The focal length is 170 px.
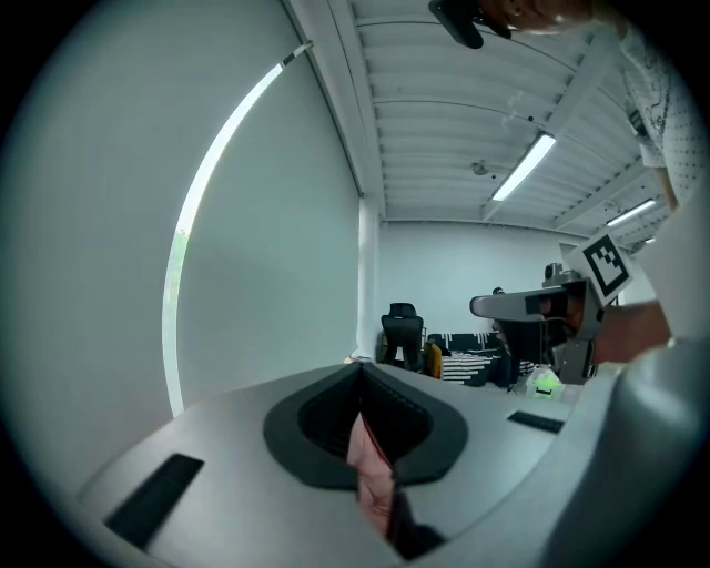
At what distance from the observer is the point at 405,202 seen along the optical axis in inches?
109.23

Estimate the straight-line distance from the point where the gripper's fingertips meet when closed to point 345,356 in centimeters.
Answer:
146.5

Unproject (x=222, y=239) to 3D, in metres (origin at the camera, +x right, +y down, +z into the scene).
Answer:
(-0.355, -0.117, 0.367)

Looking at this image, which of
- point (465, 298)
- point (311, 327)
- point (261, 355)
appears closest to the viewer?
point (261, 355)

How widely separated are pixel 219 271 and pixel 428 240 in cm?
315.2

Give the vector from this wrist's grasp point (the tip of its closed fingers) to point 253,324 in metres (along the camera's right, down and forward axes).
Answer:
(-0.340, 0.080, 0.373)

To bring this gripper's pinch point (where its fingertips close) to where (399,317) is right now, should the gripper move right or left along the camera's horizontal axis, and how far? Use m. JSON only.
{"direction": "right", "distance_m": 0.492}

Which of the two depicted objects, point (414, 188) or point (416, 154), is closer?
point (416, 154)

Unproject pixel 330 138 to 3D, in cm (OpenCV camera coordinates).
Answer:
(-20.2, -110.6, 103.2)

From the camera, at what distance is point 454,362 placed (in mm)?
1970

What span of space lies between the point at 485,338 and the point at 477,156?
9.170 ft

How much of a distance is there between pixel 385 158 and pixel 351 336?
2.17 metres

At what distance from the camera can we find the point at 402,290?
9.271 ft

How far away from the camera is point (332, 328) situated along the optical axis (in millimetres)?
1158

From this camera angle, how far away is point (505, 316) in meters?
0.13

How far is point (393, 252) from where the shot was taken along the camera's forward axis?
2.96 meters

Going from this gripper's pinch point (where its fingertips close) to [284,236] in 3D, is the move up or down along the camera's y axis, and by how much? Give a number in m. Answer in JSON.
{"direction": "up", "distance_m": 0.244}

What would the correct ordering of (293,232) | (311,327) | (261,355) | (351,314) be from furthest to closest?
(351,314), (311,327), (293,232), (261,355)

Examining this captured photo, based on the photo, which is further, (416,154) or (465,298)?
(465,298)

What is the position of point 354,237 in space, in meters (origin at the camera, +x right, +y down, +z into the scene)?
(-0.023, -0.489, 1.768)

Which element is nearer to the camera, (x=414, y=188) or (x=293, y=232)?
(x=293, y=232)

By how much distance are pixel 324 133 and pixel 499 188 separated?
6.896ft

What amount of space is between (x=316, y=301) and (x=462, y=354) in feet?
7.96

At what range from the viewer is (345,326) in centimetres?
146.1

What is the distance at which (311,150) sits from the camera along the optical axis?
79.2cm

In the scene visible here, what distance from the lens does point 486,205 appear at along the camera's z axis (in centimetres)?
243.8

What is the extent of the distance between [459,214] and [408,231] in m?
1.08
